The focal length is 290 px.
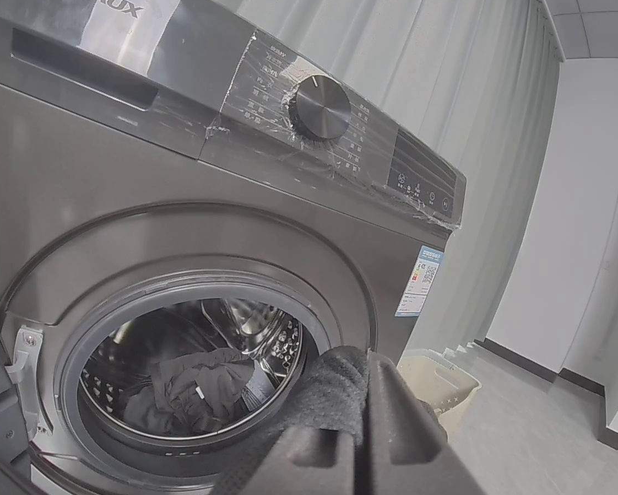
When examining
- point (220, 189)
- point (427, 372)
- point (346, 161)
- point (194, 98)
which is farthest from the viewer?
point (427, 372)

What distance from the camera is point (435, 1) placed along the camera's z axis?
2.868 ft

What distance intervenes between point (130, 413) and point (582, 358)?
2.832 metres

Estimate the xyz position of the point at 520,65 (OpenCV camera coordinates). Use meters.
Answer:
(1.386, -1.188, 1.319)

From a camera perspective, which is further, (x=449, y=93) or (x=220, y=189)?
(x=449, y=93)

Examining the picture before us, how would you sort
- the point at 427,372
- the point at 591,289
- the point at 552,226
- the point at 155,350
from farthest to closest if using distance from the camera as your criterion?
the point at 552,226
the point at 591,289
the point at 427,372
the point at 155,350

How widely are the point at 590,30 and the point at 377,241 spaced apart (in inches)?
120.41

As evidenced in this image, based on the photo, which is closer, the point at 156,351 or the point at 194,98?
the point at 194,98

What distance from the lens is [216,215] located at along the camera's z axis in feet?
0.805

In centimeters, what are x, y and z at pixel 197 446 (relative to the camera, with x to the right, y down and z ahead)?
(-17.8, 30.9, 39.4)

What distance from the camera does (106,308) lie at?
22.2cm

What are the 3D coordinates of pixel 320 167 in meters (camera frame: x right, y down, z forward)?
(0.010, -0.075, 0.264)

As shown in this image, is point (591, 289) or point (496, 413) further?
point (591, 289)

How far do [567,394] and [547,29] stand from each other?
3050 mm

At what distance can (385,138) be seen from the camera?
29.9 centimetres

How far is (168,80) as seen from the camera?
17.6 centimetres

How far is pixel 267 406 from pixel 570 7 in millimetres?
3157

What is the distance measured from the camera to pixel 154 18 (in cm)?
15.8

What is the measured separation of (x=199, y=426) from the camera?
406 mm

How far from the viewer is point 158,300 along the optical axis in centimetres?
24.1

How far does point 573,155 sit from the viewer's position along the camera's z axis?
65.82 inches

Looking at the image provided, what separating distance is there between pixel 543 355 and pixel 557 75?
255.3 cm

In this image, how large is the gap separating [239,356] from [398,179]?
48.4 cm
